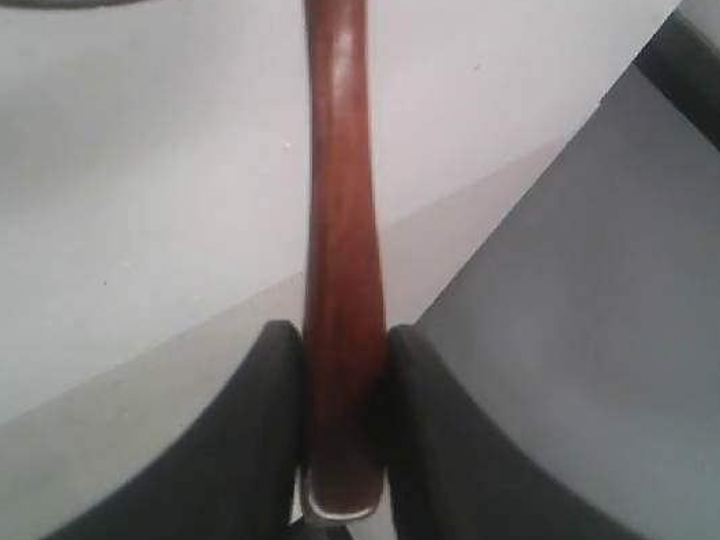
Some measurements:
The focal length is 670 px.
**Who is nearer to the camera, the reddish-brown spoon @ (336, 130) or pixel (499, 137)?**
The reddish-brown spoon @ (336, 130)

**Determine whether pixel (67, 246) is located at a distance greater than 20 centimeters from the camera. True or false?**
True

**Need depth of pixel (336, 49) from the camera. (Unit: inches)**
3.9 inches

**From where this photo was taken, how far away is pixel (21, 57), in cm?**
19.6 centimeters

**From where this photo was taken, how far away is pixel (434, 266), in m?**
0.818 meters

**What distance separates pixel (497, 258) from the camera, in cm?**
114.6 centimeters

